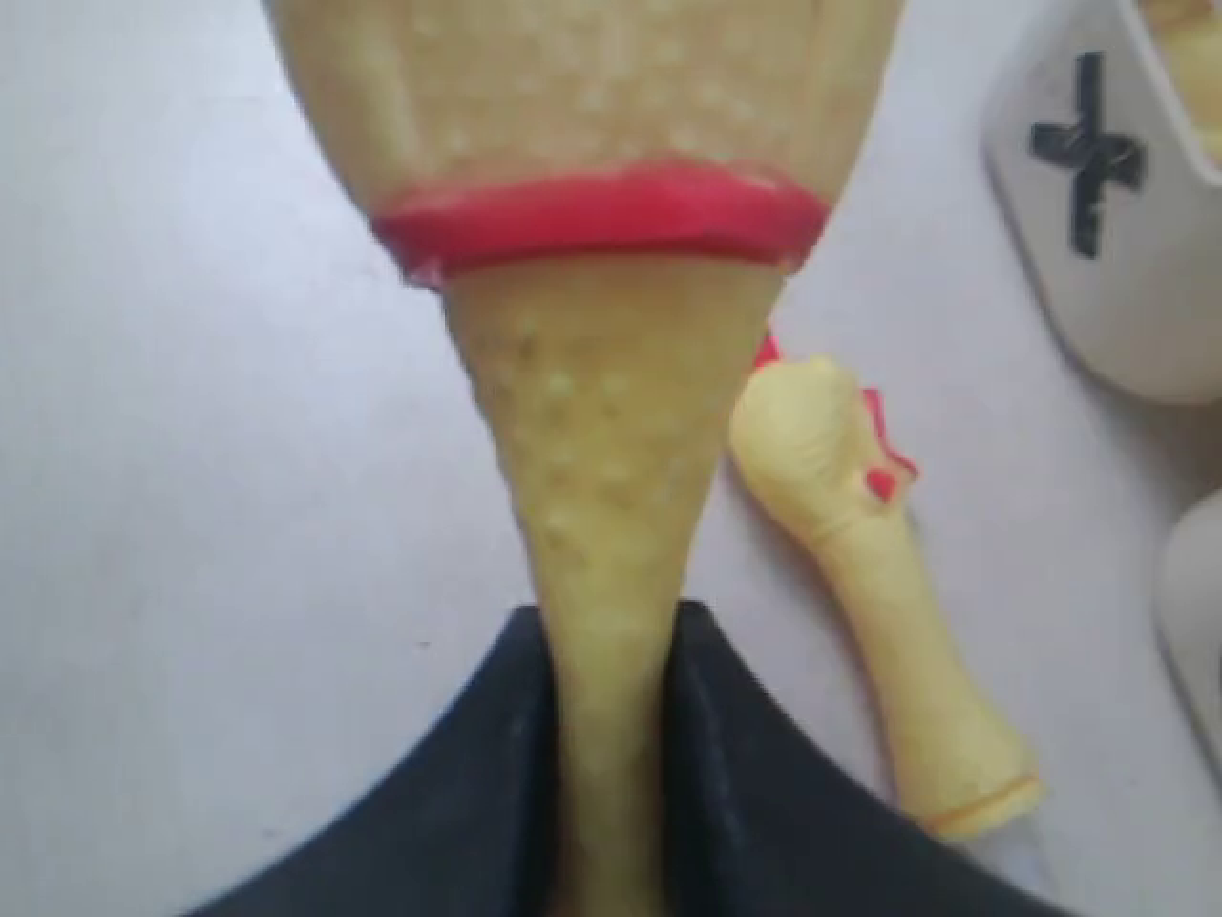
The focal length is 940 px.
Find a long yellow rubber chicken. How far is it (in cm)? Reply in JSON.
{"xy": [816, 459], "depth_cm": 29.2}
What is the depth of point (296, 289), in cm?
33.0
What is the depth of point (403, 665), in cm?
29.1
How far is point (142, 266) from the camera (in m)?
0.327
